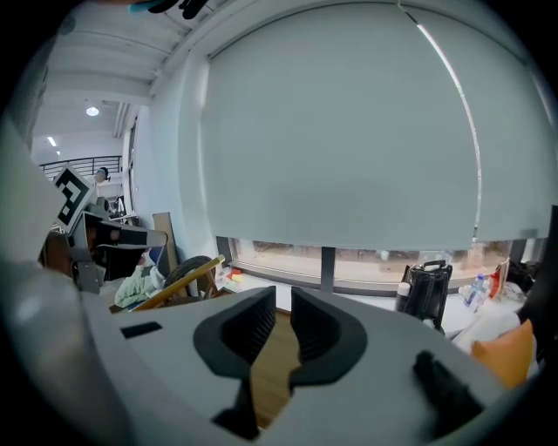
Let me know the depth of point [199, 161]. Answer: About 0.890 m from the camera.
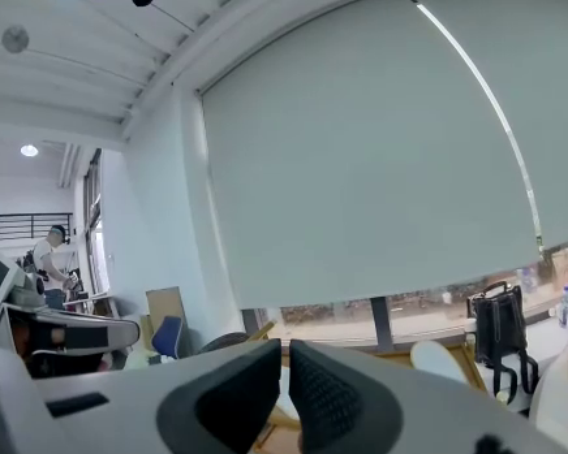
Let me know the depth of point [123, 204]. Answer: About 1.872 m from the camera.
